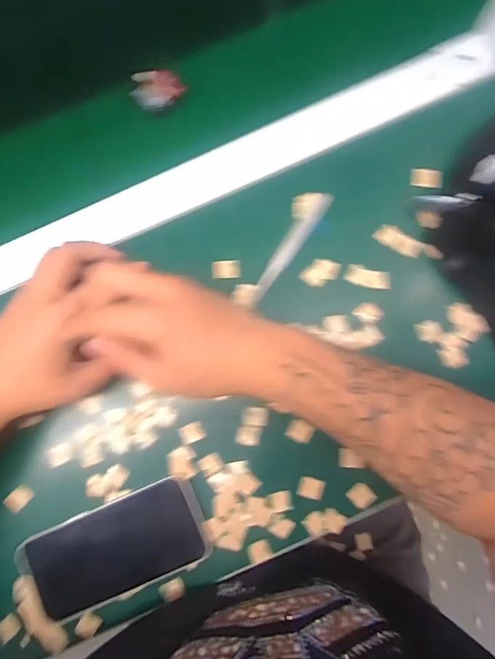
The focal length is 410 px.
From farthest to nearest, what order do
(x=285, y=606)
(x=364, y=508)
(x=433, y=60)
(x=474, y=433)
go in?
(x=433, y=60)
(x=364, y=508)
(x=285, y=606)
(x=474, y=433)

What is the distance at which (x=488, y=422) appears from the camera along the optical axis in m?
0.273

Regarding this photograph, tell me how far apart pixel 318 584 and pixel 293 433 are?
111 mm

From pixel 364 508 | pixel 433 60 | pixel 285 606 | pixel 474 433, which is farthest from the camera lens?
pixel 433 60

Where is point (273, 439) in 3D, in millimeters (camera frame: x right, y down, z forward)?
(22, 93, 347)

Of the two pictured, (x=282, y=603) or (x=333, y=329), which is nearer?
(x=282, y=603)

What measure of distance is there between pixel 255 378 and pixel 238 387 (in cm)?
1.3

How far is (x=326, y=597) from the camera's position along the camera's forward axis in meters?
0.297

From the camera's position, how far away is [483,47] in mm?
358

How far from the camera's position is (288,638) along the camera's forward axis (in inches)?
11.10

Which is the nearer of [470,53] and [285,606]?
[285,606]

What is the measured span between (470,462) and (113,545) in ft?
0.930

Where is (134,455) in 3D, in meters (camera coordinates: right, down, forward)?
(-0.095, 0.106, 0.347)

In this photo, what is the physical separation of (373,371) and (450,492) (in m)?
0.091

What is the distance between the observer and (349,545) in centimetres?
43.5

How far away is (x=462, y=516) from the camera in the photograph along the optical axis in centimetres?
27.2

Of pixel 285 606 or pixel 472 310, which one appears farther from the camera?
pixel 472 310

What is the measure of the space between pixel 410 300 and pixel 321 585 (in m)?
0.253

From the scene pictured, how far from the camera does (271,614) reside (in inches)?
11.64

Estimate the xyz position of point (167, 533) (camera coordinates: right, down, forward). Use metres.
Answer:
(-0.067, 0.169, 0.341)

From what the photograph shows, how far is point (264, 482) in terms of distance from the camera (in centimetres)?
34.5

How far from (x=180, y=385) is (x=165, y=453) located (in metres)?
0.108

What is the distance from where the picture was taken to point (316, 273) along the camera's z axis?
0.358 meters
